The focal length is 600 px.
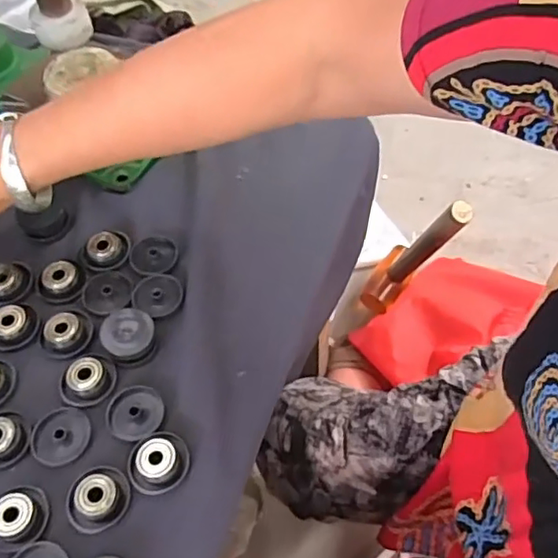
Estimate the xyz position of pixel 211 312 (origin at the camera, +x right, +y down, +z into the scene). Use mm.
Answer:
(-46, 23, 411)

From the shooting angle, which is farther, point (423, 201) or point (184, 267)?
point (423, 201)

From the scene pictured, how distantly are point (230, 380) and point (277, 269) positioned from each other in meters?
0.10

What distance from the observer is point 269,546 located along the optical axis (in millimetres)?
872

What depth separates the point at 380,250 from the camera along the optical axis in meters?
1.00

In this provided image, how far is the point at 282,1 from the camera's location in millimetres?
324

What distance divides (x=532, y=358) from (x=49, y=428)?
279 mm

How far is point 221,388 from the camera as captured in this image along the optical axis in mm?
381

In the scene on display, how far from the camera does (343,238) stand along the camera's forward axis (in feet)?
1.56

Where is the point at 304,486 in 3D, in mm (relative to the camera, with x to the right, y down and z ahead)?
(19, 158, 453)

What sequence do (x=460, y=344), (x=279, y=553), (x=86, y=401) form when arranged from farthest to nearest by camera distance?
1. (x=279, y=553)
2. (x=460, y=344)
3. (x=86, y=401)

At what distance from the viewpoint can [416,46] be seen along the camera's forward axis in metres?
0.27

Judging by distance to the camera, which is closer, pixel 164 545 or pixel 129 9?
pixel 164 545

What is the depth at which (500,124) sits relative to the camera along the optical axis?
11.22 inches

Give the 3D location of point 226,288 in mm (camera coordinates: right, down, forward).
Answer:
(-37, 7, 425)

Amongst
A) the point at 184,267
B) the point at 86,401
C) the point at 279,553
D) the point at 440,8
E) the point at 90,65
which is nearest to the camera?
the point at 440,8

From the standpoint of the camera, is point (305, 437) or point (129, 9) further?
point (129, 9)

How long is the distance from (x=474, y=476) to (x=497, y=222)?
0.69m

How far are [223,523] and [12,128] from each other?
262mm

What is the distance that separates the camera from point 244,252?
1.449ft

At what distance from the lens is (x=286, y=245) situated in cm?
45.2

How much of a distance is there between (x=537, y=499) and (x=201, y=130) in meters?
0.29

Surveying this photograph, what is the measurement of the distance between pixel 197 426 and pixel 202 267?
11.5 centimetres
